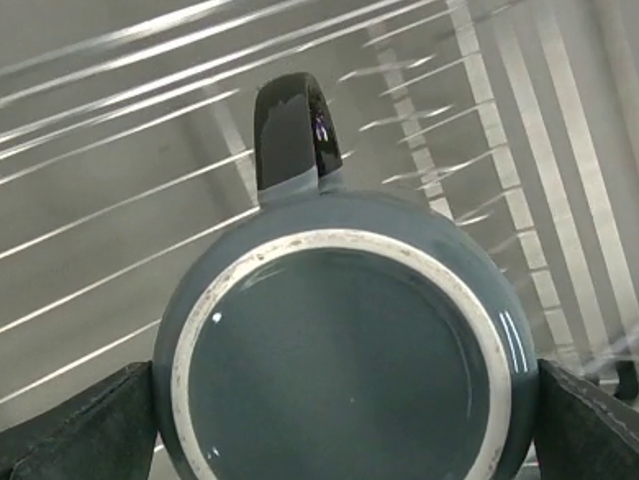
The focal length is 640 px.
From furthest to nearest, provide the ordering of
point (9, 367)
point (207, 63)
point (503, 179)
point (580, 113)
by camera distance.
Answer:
1. point (580, 113)
2. point (503, 179)
3. point (207, 63)
4. point (9, 367)

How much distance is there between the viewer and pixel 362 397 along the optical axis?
0.428 feet

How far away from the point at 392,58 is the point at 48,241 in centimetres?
23.1

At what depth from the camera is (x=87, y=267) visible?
0.332 meters

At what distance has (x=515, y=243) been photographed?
452 mm

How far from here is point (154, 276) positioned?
1.137 ft

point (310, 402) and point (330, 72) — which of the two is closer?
point (310, 402)

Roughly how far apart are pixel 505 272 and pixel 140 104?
265 mm

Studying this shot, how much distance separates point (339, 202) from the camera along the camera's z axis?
13.1cm

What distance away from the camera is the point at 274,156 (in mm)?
147

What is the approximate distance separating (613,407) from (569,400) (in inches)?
0.43

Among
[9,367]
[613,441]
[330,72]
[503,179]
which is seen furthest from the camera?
[503,179]

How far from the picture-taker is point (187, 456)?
0.133 metres

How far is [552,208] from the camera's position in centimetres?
46.7

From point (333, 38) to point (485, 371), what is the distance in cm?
30.2

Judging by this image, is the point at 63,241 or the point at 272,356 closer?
the point at 272,356

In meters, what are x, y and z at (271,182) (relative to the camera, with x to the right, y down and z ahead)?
(-0.011, -0.013, 0.145)

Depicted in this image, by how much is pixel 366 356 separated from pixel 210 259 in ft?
0.124

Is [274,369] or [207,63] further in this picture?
[207,63]

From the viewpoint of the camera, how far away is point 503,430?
0.411 feet

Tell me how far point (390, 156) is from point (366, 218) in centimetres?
28.7

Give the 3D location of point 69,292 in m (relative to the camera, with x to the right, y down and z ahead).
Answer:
(-0.127, 0.027, 0.328)

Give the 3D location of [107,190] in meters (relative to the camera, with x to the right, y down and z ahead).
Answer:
(-0.109, -0.025, 0.337)
